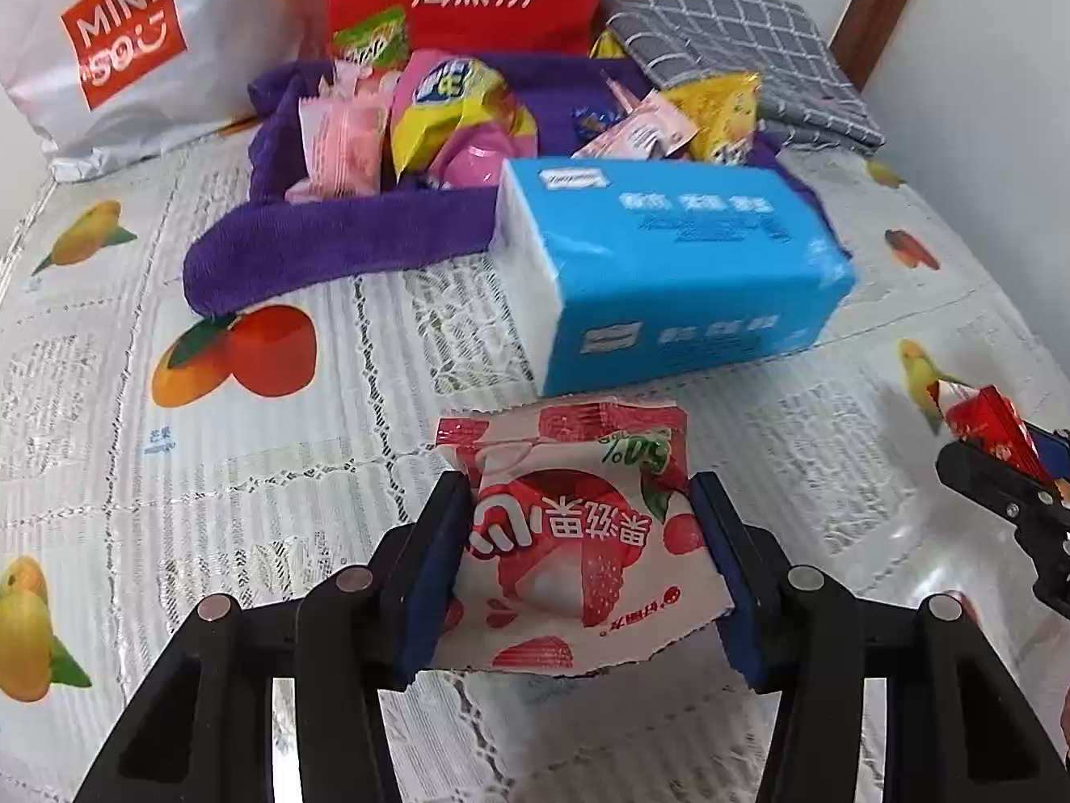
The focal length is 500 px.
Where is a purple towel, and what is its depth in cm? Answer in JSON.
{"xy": [265, 248], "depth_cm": 18.5}
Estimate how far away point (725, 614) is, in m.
0.083
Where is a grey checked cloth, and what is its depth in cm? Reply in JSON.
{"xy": [683, 30], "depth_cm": 41.3}
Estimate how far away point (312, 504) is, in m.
0.151
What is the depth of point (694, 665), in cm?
14.0
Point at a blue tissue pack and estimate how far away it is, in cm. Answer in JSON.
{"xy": [633, 271], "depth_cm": 17.0}
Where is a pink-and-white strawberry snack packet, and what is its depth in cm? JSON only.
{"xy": [588, 566], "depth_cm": 9.5}
